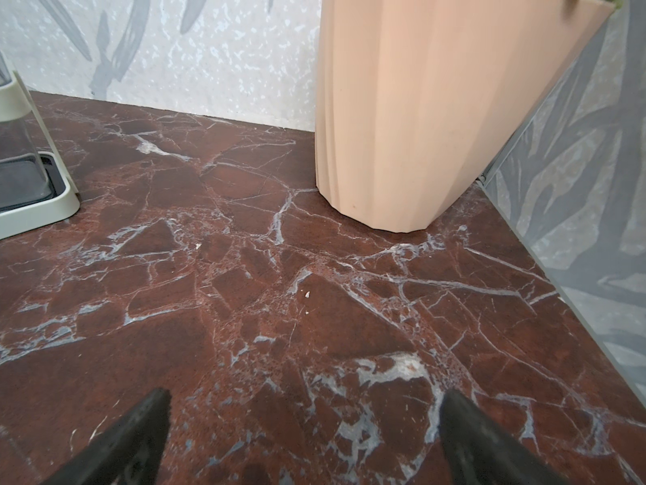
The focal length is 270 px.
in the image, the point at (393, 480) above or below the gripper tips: below
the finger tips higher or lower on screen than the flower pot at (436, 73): lower
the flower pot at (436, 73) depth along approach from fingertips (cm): 13.3
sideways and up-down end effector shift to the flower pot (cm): right by 8.2, up by 10.1
